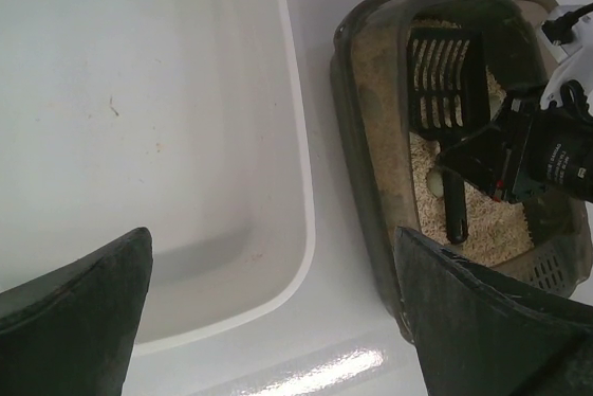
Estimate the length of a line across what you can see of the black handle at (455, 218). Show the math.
Real span ≈ 7.6 cm
Endpoints: (452, 174), (458, 244)
Span in the image = sqrt((458 - 452)^2 + (244 - 174)^2) = 70 px
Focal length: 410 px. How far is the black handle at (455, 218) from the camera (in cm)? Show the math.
Depth = focal length * real span / span in the image = 410 * 7.6 / 70 = 44.5 cm
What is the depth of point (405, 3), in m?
0.341
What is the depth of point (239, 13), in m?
0.386
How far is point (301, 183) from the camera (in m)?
0.329
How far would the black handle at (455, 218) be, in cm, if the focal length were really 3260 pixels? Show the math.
Depth = focal length * real span / span in the image = 3260 * 7.6 / 70 = 353.9 cm
